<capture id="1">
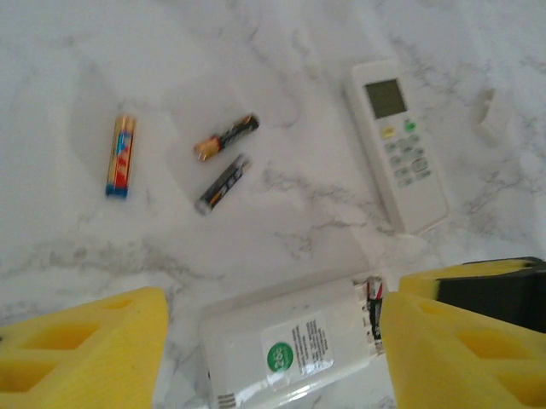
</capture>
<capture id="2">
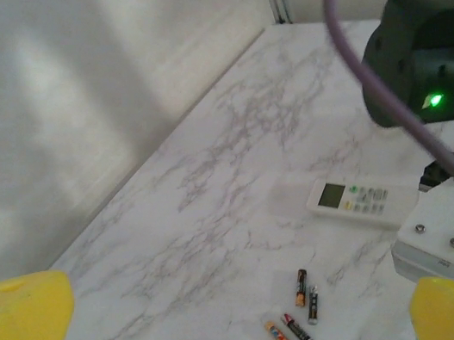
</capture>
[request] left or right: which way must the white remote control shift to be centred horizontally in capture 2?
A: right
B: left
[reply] B
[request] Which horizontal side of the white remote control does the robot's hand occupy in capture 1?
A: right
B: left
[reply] B
